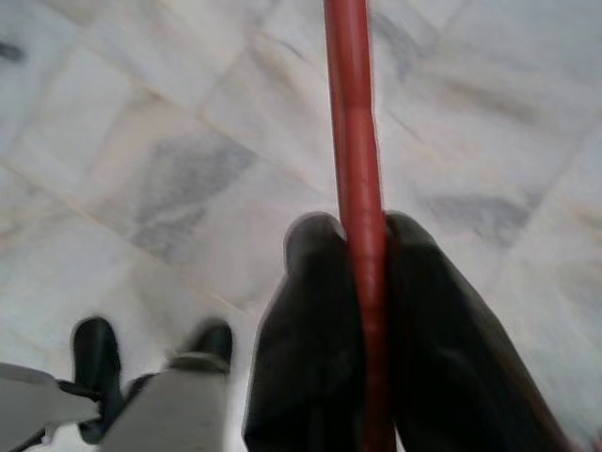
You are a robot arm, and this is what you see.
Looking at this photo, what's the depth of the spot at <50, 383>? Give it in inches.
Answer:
The spot at <50, 383> sits about 17.7 inches away.
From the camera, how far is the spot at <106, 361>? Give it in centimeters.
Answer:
59.5 centimeters.
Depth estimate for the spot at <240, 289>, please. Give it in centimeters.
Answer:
Estimated at 64.1 centimeters.
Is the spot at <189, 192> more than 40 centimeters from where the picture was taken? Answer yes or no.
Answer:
yes
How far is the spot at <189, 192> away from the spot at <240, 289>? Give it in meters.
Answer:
Approximately 0.189 meters.
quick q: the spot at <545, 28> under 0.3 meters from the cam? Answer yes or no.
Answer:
no
